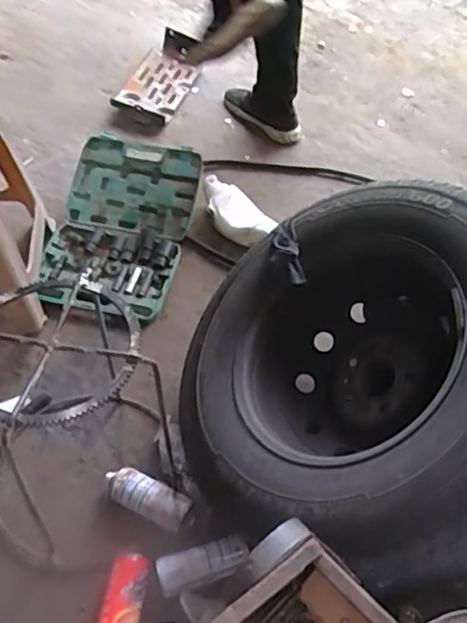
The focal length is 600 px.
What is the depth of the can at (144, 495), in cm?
110.8
